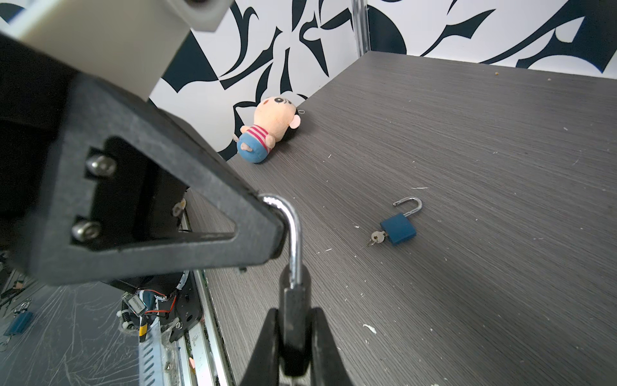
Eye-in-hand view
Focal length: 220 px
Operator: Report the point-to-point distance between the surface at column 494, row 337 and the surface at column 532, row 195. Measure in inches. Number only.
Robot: 7.4
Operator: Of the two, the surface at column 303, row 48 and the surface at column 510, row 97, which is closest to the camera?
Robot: surface at column 510, row 97
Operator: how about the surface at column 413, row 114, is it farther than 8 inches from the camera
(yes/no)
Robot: yes
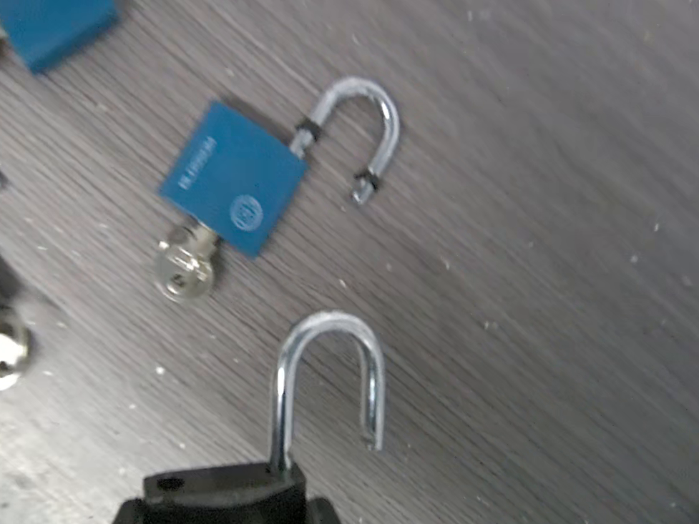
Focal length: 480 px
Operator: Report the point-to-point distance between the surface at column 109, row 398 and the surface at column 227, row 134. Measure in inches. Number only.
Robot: 3.6
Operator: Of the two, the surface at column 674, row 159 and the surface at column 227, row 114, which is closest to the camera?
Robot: surface at column 227, row 114
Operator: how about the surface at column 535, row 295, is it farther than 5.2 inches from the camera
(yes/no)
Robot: yes
